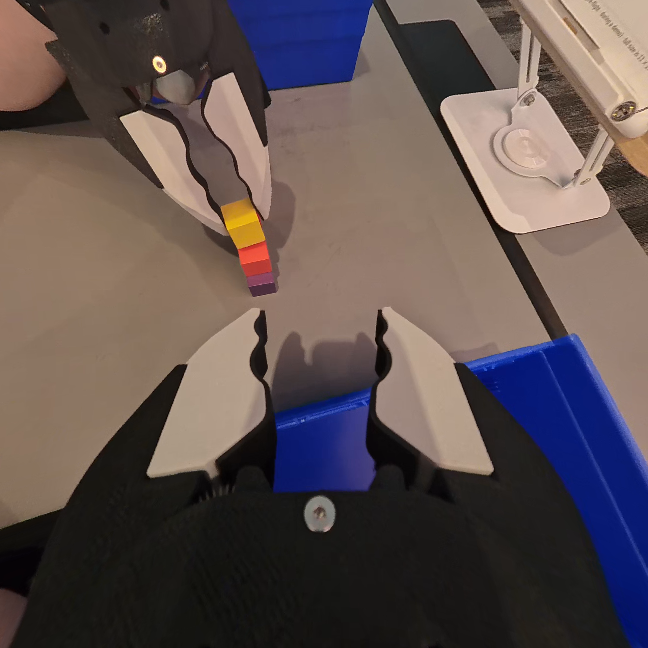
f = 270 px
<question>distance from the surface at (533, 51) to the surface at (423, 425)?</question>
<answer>about 18.3 in</answer>
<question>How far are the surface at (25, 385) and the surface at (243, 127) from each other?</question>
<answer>about 11.3 in</answer>
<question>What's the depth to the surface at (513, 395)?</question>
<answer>about 9.2 in</answer>
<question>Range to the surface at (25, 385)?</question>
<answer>about 9.5 in</answer>
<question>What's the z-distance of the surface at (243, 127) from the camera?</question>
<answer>about 6.9 in</answer>
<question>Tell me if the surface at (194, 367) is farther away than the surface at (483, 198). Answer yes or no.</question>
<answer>no</answer>
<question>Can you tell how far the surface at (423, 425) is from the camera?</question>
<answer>about 2.8 in</answer>
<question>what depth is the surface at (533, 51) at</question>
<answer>about 12.2 in</answer>
